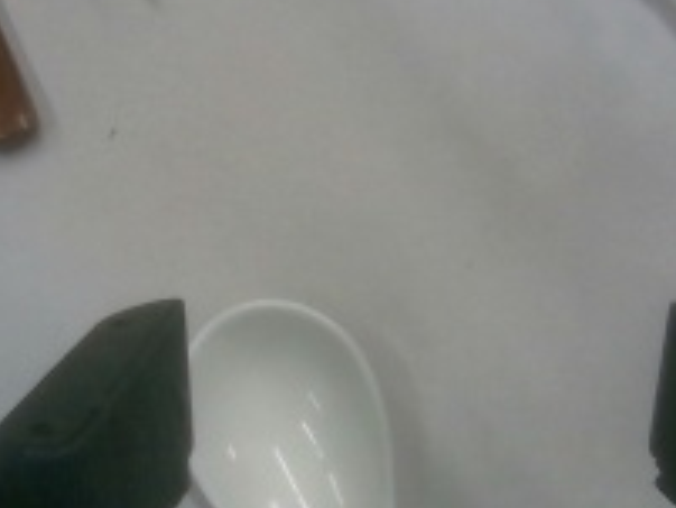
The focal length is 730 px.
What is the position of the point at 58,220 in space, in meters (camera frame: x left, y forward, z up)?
(0.069, 0.182, 0.008)

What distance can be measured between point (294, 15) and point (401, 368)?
10.1 cm

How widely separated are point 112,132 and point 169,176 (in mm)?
20

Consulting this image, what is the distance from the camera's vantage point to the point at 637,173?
190 millimetres

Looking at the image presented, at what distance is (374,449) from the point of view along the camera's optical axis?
153 mm

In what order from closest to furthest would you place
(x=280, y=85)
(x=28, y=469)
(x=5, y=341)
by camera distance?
1. (x=28, y=469)
2. (x=5, y=341)
3. (x=280, y=85)

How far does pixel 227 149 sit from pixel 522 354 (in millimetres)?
90

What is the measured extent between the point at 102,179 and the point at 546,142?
0.375 feet

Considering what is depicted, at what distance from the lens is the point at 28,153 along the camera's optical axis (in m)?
0.188

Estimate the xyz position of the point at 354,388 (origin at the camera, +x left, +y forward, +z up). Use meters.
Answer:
(-0.004, 0.154, -0.029)

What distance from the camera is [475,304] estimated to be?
17.7cm

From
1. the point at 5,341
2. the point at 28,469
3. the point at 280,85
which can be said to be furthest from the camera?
the point at 280,85

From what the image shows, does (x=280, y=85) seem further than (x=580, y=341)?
Yes

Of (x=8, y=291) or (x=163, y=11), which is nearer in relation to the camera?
(x=8, y=291)

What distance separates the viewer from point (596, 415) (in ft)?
0.553

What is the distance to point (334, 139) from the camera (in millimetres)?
191

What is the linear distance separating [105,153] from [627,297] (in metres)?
0.136

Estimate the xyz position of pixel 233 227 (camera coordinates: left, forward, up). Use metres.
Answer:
(0.026, 0.183, 0.006)

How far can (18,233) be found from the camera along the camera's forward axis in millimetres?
181

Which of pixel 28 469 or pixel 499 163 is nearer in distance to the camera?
pixel 28 469

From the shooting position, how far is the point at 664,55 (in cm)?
20.2

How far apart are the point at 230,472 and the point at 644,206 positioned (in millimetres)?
122

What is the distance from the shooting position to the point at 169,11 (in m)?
0.203
